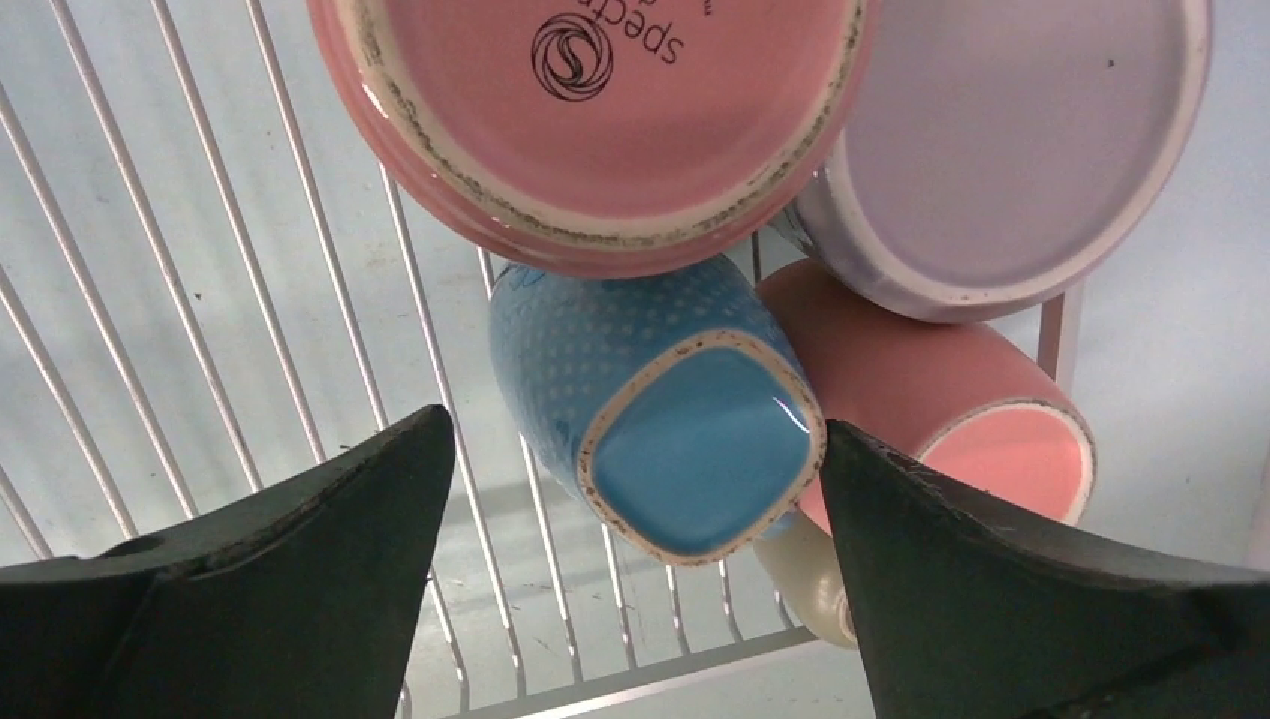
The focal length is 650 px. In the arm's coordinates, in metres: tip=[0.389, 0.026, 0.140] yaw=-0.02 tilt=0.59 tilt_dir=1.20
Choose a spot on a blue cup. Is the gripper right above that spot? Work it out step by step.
Blue cup: at (655, 388)
Going straight down, the gripper lands at: (632, 438)
Gap right in the picture ≈ 0.002 m
Gap up in the picture ≈ 0.019 m
Picture right, in the arm's axes = (cos(yaw), sin(yaw)) = (cos(-0.02), sin(-0.02)) = (1.000, -0.020)
Picture up, in the arm's axes = (-sin(yaw), cos(yaw)) = (0.020, 1.000)
Move = gap right × picture right + gap up × picture up = 0.002 × (1.000, -0.020) + 0.019 × (0.020, 1.000) = (0.002, 0.019) m
Target = tip + move = (0.389, 0.026) + (0.002, 0.019) = (0.391, 0.045) m
Distance to move = √(0.002² + 0.019²) = 0.019 m
Lined up (within 0.02 m)? 0.019 < 0.02, so yes
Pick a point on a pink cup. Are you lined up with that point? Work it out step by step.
Pink cup: at (601, 131)
Going straight down, the gripper lands at: (632, 438)
Gap right in the picture ≈ -0.010 m
Gap up in the picture ≈ 0.067 m
Picture right, in the arm's axes = (cos(yaw), sin(yaw)) = (cos(-0.02), sin(-0.02)) = (1.000, -0.020)
Picture up, in the arm's axes = (-sin(yaw), cos(yaw)) = (0.020, 1.000)
Move = gap right × picture right + gap up × picture up = -0.010 × (1.000, -0.020) + 0.067 × (0.020, 1.000) = (-0.009, 0.067) m
Target = tip + move = (0.389, 0.026) + (-0.009, 0.067) = (0.380, 0.093) m
Distance to move = √((-0.009)² + 0.067²) = 0.068 m
Lined up (within 0.02 m)? 0.068 ≥ 0.02, so no
